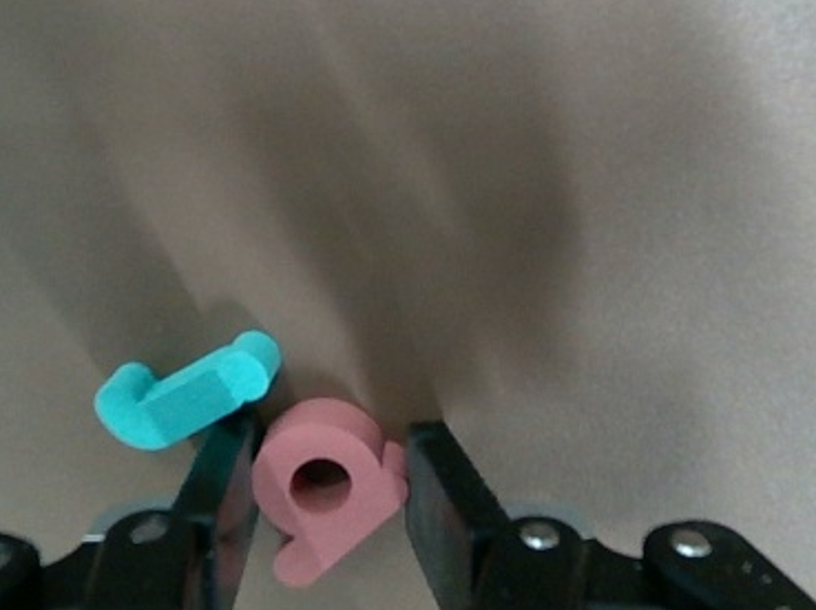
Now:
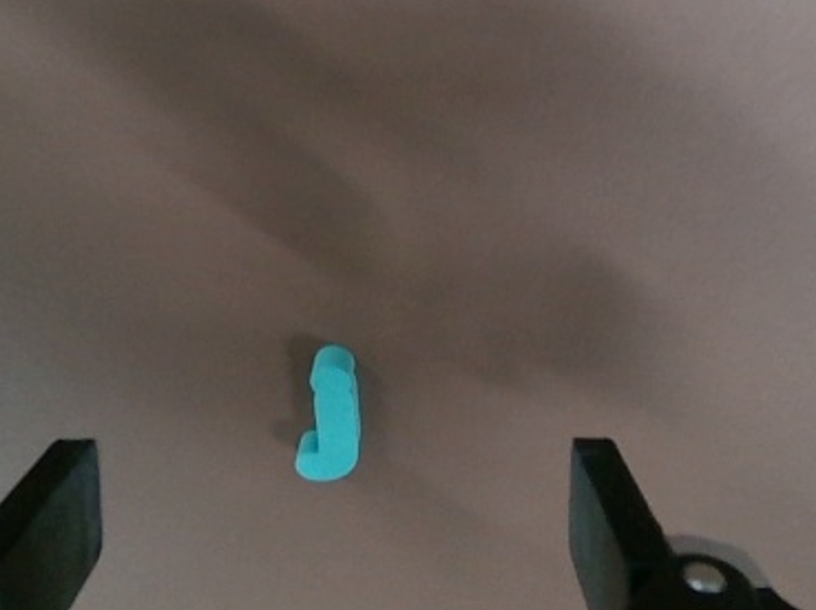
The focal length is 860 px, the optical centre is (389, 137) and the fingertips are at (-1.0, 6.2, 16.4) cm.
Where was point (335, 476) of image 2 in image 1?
[138, 442]
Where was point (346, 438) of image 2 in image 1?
[190, 417]
